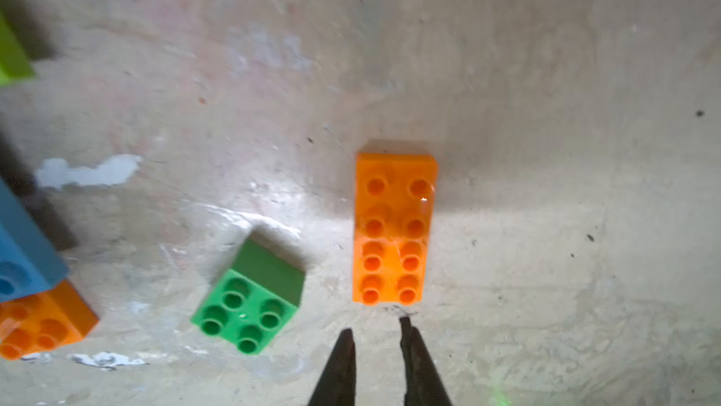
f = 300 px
### The gripper should back off from the green square brick located at (249, 306); which way should it move sideways?
right

### To put the orange brick located at (395, 179) where the green square brick located at (249, 306) is, should it go right or left in the photo?
left

### From the orange brick located at (395, 179), is the green square brick located at (249, 306) down or up in the frame?
down

